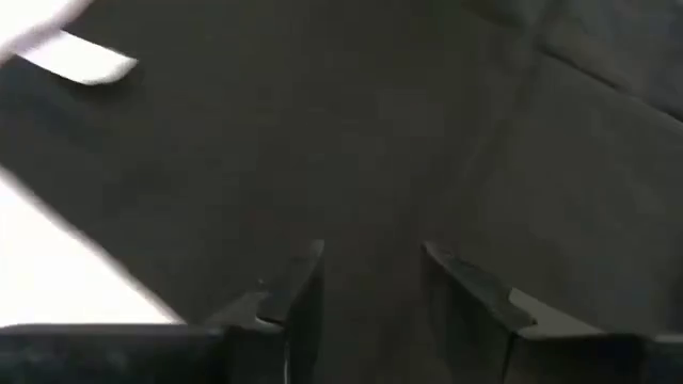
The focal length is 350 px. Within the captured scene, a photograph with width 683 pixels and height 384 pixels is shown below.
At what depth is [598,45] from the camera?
213 millimetres

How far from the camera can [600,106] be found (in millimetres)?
196

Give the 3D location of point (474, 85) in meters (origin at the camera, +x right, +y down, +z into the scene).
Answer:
(0.073, -0.060, 0.192)

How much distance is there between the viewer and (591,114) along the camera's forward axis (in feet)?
0.63

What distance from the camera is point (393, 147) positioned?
0.569 feet

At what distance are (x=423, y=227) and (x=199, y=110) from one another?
4.85 inches

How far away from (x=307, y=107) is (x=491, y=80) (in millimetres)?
105

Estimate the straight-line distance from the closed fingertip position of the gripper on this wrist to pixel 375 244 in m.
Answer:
0.05

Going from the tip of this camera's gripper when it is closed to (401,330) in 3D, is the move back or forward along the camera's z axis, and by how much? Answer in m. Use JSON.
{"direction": "forward", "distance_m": 0.034}

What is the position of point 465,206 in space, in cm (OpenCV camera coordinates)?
(5.8, 0.6, 16.5)

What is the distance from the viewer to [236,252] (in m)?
0.15

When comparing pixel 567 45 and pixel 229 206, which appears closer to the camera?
pixel 229 206

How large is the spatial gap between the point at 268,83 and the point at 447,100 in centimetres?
9.6

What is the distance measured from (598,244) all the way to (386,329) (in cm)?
11.2

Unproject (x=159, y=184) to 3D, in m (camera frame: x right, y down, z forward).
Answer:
(-0.084, -0.005, 0.156)

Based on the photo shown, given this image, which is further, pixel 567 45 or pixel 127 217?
pixel 567 45

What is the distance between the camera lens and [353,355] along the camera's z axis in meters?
0.14

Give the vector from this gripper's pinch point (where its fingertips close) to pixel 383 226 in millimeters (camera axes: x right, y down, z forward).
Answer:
(8, -4, 49)

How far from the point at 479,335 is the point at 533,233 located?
4.50 inches

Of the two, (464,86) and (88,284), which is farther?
(464,86)

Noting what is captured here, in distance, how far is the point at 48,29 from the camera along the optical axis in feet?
0.59

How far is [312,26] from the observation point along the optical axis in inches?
7.78

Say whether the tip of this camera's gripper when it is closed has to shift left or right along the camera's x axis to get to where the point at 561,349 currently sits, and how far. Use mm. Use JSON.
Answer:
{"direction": "right", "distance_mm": 20}

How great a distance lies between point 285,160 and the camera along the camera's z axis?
6.52 inches

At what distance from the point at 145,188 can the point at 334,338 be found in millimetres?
106
